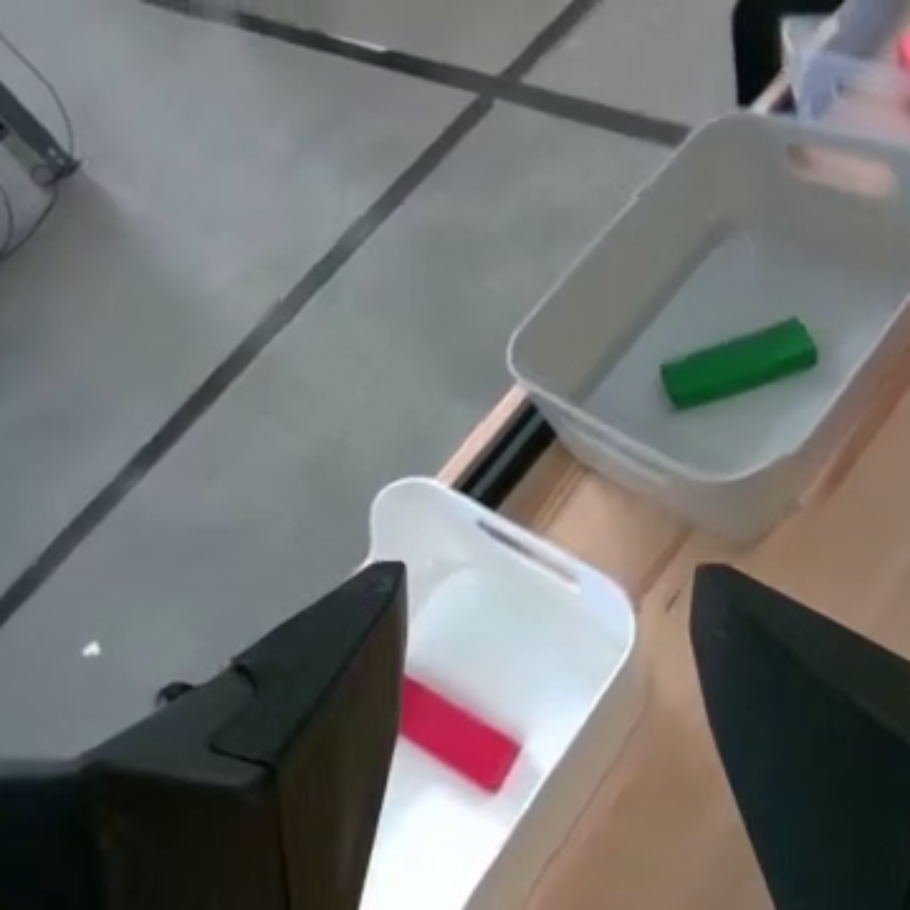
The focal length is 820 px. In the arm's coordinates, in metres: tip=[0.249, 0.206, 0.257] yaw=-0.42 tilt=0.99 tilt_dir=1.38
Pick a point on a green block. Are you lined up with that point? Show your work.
Green block: at (736, 362)
Where the gripper would land if lowered straight down: (741, 876)
Gap right in the picture ≈ 0.039 m
Gap up in the picture ≈ 0.236 m
Picture right, in the arm's axes = (cos(yaw), sin(yaw)) = (cos(-0.42), sin(-0.42)) = (0.913, -0.408)
Picture up, in the arm's axes = (-sin(yaw), cos(yaw)) = (0.408, 0.913)
Move = gap right × picture right + gap up × picture up = 0.039 × (0.913, -0.408) + 0.236 × (0.408, 0.913) = (0.132, 0.200) m
Goal = tip + move = (0.249, 0.206) + (0.132, 0.200) = (0.381, 0.406) m
Length of the move = √(0.132² + 0.200²) = 0.240 m
Lined up (within 0.02 m)? 0.240 ≥ 0.02, so no
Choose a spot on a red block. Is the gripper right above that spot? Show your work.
Red block: at (458, 739)
Where the gripper would land if lowered straight down: (741, 876)
Gap right in the picture ≈ -0.115 m
Gap up in the picture ≈ 0.061 m
Picture right, in the arm's axes = (cos(yaw), sin(yaw)) = (cos(-0.42), sin(-0.42)) = (0.913, -0.408)
Picture up, in the arm's axes = (-sin(yaw), cos(yaw)) = (0.408, 0.913)
Move = gap right × picture right + gap up × picture up = -0.115 × (0.913, -0.408) + 0.061 × (0.408, 0.913) = (-0.080, 0.103) m
Goal = tip + move = (0.249, 0.206) + (-0.080, 0.103) = (0.169, 0.309) m
Length of the move = √((-0.080)² + 0.103²) = 0.130 m
Lined up (within 0.02 m)? 0.130 ≥ 0.02, so no
